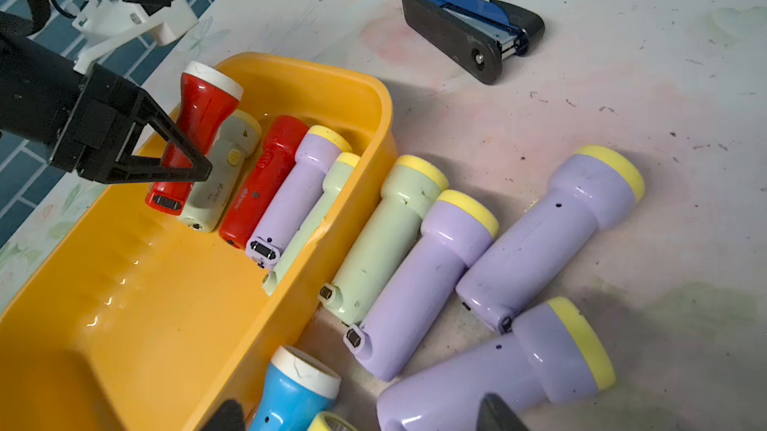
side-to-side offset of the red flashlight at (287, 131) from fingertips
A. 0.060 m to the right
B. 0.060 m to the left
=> B.
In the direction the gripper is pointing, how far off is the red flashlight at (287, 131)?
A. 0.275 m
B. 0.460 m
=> A.
